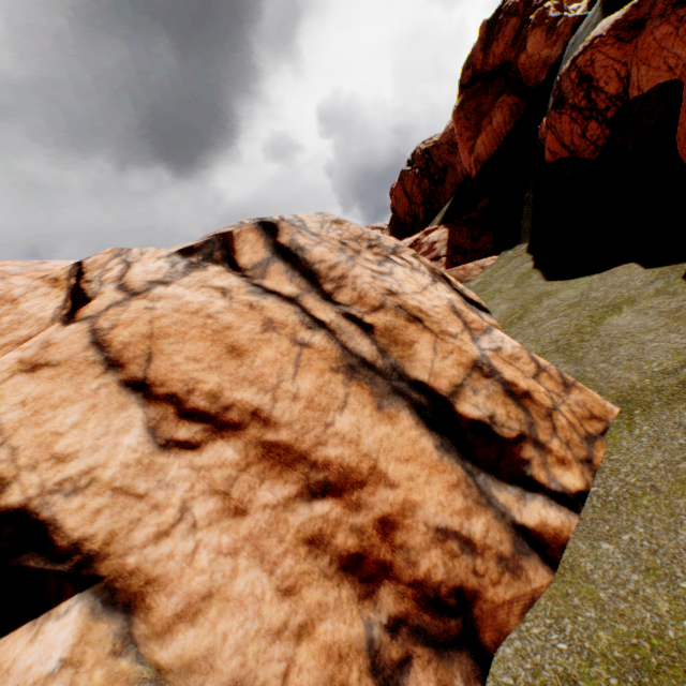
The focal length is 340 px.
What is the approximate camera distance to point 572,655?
3.74 meters

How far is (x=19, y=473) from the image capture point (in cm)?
341

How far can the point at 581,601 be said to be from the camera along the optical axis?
4.15 meters

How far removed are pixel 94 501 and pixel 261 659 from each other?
88.1 inches

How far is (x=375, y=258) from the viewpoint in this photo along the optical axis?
7449mm

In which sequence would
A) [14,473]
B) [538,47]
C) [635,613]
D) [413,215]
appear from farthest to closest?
[413,215], [538,47], [635,613], [14,473]

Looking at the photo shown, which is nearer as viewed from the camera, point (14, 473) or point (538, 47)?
point (14, 473)

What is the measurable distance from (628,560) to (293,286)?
617 centimetres

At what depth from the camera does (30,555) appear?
3.07 m

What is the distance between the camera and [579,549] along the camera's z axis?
15.3 feet

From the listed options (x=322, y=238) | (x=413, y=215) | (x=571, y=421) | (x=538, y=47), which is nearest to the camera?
(x=571, y=421)

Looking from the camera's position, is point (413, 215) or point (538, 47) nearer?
point (538, 47)

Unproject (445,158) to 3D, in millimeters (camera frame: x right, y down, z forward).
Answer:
(14008, -25302, 46938)

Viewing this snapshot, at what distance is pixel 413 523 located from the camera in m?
4.42

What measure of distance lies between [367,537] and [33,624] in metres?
3.20

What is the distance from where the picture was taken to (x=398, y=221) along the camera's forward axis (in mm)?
55531

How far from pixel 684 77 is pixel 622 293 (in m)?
8.18

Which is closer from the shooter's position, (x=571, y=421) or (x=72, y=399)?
(x=72, y=399)

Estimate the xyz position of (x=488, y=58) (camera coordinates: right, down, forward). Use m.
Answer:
(11.66, -22.86, 27.55)

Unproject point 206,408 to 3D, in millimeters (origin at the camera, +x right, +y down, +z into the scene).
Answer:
(-1793, 865, 4500)

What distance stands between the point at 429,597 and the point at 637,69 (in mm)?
18735

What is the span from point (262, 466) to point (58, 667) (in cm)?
225

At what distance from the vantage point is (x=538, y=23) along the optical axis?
75.5ft
